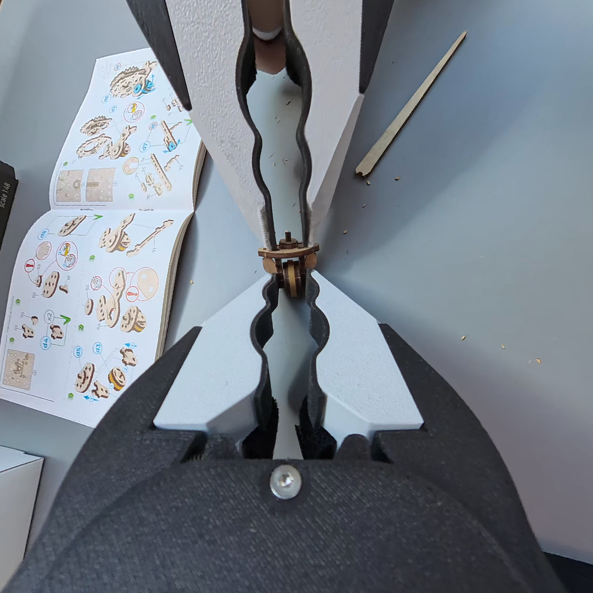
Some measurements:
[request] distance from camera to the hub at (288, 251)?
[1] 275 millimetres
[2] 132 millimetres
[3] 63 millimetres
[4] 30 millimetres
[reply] [2]
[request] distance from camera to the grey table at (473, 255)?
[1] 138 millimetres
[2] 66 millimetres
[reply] [1]
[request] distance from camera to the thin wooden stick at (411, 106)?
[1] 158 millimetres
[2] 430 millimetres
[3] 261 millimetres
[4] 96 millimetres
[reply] [1]
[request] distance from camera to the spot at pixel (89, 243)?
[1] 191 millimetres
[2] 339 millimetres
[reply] [1]
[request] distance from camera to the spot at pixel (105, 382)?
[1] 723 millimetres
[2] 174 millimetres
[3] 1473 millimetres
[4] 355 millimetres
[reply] [2]
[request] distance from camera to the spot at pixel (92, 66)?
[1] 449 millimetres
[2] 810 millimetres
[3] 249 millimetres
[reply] [3]
